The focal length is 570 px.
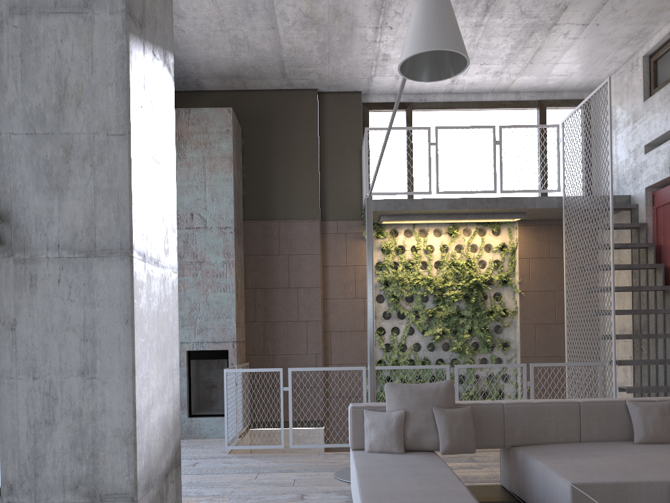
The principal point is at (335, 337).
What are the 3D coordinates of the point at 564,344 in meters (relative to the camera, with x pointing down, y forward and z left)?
(0.09, 8.76, -3.50)

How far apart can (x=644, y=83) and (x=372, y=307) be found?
522cm

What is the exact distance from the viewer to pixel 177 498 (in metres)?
2.14

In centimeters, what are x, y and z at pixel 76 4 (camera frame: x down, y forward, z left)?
(-99, 170, 77)

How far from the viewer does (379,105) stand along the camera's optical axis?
29.3 feet

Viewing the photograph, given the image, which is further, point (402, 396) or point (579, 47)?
point (579, 47)

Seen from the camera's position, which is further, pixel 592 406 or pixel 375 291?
pixel 375 291

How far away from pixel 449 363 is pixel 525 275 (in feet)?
5.76

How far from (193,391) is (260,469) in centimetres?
248

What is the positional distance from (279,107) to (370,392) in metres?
5.21

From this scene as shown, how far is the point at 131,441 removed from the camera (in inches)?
67.1

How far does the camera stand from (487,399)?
8.76 metres

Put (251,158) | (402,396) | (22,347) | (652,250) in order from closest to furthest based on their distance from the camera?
(22,347)
(402,396)
(652,250)
(251,158)

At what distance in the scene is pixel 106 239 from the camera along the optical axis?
5.59 feet

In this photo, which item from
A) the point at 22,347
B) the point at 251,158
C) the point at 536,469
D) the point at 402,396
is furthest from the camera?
the point at 251,158

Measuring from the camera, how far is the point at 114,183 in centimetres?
170

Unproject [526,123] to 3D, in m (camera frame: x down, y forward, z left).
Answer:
(-3.35, 8.97, -2.99)

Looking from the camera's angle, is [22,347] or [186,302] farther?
[186,302]

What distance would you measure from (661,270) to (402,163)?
13.1 ft

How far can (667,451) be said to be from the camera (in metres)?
4.17

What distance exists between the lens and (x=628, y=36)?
7.32 metres

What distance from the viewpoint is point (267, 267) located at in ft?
28.4

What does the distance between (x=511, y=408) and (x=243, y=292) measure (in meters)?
4.96
